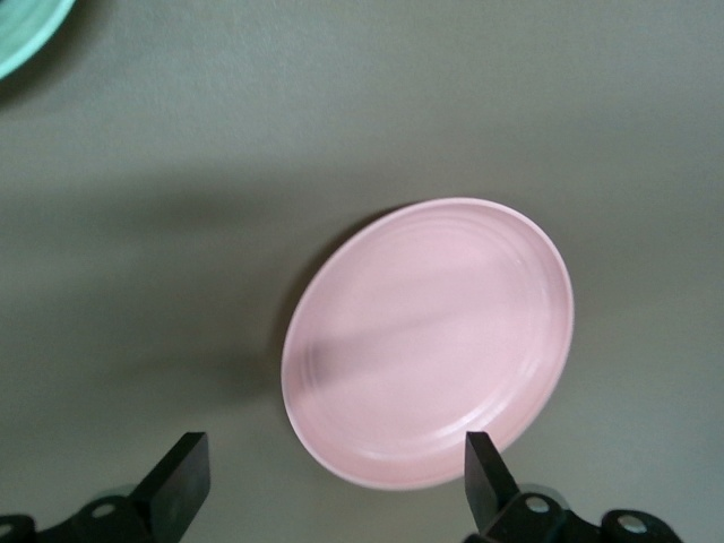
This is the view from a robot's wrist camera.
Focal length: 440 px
> The pink plate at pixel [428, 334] left of the gripper? (Y/N)
N
> Check: the green bowl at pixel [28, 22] lies to the left of the end effector? (Y/N)
Y
> gripper pushed 4 centimetres where it points... still short of the green bowl? (Y/N)
N
> What distance along the pointing axis separates the jaws from the pink plate? Report lengths in centimeters.
The pink plate: 12.7 centimetres.
> wrist cam: the pink plate above or below the jaws' center line, how far
Report lengths in centimeters.
Offset is 1.3 centimetres up.
